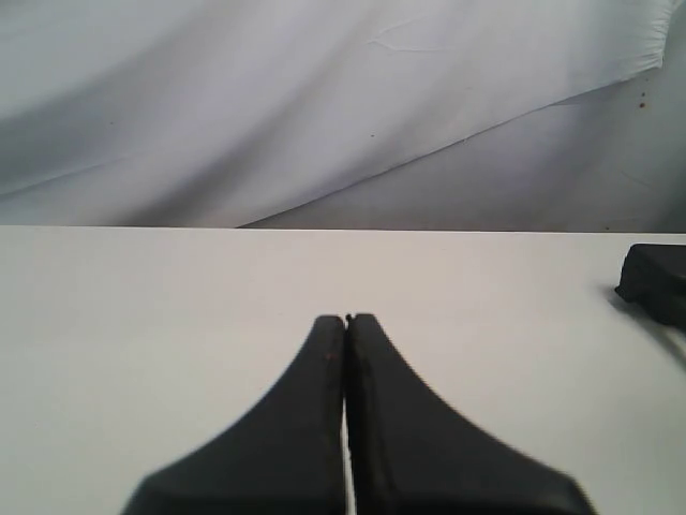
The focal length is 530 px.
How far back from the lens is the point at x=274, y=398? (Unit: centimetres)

8.1

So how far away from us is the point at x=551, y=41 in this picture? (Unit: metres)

0.934

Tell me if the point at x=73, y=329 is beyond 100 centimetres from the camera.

nope

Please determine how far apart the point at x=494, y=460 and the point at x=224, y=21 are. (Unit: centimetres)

86.0

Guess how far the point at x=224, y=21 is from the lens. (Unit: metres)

0.820

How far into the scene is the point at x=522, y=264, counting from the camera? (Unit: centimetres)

65.3

